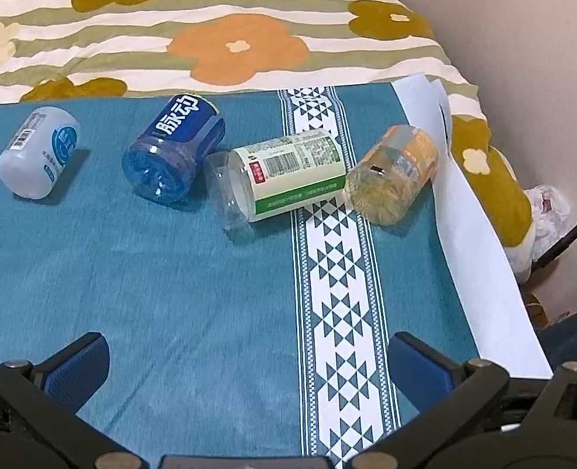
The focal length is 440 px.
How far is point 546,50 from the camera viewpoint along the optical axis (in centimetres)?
71.5

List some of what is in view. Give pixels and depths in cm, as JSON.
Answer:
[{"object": "blue cup", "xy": [175, 147], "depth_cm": 33.4}, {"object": "white cup", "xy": [41, 159], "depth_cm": 33.1}, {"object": "yellow-orange cup", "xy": [394, 173], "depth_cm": 34.0}, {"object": "green label", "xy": [281, 177], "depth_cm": 33.0}, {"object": "teal cloth", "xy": [133, 278], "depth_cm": 32.8}]

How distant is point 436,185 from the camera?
0.38m

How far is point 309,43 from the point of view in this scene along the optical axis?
85.8 centimetres

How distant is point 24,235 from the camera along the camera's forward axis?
0.34 metres

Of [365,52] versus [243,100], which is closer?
[243,100]

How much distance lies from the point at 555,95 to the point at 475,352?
679 millimetres

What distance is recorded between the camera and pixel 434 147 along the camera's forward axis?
0.37 meters

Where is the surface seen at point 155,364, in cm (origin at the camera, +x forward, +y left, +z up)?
(29.0, 9.3, -9.3)

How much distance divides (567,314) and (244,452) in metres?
0.79

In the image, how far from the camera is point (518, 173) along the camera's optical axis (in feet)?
2.91

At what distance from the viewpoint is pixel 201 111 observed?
0.36 m

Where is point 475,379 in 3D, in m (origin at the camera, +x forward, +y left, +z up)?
(0.083, -0.040, -0.030)

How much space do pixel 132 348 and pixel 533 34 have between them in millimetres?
924

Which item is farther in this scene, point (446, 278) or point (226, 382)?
point (446, 278)

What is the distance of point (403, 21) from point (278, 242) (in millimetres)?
824

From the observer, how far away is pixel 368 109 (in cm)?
46.9

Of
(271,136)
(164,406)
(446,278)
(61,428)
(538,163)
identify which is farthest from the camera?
(538,163)
